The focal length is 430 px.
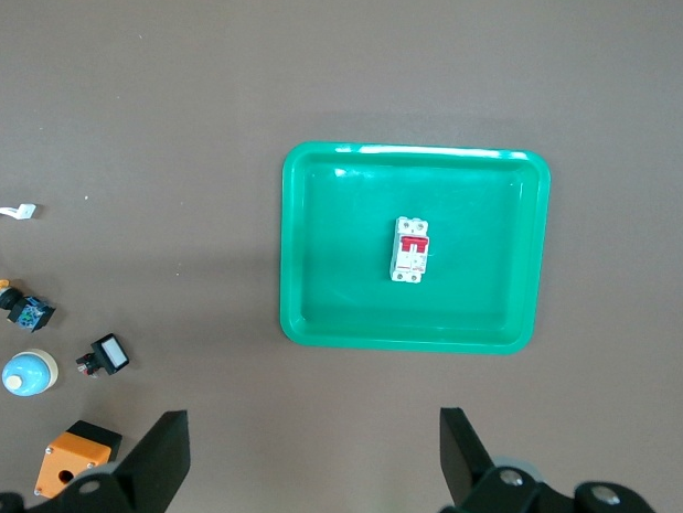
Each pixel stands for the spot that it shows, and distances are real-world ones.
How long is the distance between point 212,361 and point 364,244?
27.3 centimetres

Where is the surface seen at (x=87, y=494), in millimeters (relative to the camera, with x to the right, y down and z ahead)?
(-60, 56, 99)

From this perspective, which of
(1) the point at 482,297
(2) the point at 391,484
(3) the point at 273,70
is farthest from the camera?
(2) the point at 391,484

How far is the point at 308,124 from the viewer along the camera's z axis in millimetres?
550

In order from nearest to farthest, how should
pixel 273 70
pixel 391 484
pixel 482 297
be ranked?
pixel 273 70 → pixel 482 297 → pixel 391 484

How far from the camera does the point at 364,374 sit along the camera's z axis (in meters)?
0.60

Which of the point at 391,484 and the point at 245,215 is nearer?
the point at 245,215

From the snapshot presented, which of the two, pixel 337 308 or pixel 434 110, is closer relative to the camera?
pixel 434 110

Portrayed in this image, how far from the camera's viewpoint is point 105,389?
61.8 centimetres

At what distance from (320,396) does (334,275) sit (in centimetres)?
17.8

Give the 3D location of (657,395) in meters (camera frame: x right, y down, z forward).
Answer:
(0.442, 0.195, 0.589)

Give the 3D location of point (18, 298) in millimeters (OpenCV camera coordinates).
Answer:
(-443, 58, 579)

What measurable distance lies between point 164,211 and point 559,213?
523mm

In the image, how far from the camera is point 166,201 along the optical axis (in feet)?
1.88

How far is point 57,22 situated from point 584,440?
2.972 feet

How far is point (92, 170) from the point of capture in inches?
22.41

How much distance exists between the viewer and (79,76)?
551 mm

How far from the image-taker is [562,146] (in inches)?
21.33

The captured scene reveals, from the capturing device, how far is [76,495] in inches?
3.90

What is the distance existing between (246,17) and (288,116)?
5.14 inches

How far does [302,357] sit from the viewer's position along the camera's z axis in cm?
59.9

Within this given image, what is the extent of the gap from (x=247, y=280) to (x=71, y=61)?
362 millimetres

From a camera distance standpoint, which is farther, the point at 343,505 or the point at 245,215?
the point at 343,505
